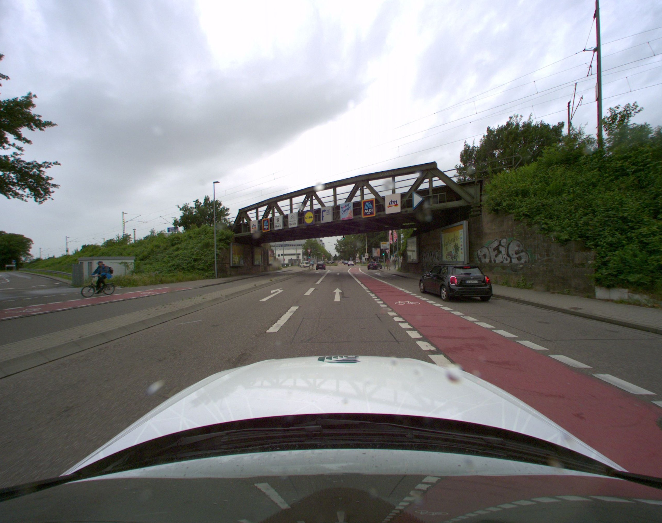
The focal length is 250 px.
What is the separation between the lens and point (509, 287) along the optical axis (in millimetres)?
12071

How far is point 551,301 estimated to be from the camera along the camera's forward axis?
27.3ft

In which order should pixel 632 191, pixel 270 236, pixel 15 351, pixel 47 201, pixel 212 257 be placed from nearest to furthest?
pixel 15 351 → pixel 632 191 → pixel 47 201 → pixel 212 257 → pixel 270 236

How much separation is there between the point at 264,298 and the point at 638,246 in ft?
43.0

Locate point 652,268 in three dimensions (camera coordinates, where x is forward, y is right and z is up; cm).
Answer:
(710, 924, -19)

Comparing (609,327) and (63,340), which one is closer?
(63,340)

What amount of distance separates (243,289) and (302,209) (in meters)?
15.1

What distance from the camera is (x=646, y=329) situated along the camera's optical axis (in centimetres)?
526

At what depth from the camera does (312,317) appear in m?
7.24

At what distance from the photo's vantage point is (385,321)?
6369 millimetres

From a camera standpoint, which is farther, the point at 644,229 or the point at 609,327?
the point at 644,229

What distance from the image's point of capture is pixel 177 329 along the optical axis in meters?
5.91

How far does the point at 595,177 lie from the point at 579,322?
8730 mm

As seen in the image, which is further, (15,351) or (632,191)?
(632,191)

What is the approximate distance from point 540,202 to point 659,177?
142 inches

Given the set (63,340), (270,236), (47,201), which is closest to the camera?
(63,340)

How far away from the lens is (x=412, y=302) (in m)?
9.19

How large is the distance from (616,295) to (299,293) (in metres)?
11.5

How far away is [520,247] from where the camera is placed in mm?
11839

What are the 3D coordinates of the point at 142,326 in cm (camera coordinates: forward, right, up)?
(595, -440, -148)

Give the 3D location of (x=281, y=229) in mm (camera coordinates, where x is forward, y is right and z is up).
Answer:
(27373, -5434, 3469)

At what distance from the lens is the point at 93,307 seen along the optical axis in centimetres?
1057

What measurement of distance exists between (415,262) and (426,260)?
354 cm
